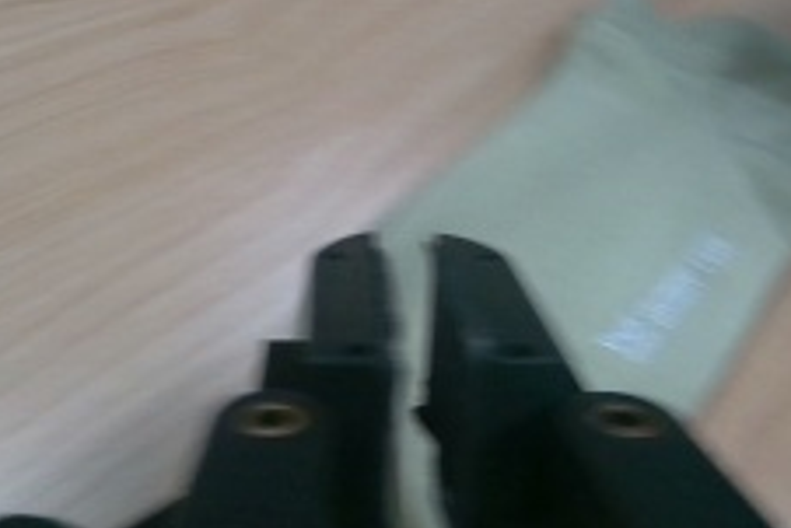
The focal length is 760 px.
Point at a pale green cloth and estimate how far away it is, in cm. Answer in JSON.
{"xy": [659, 180], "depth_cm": 19.7}
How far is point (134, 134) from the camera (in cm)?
19.6
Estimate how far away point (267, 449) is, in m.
0.069
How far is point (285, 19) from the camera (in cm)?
22.8
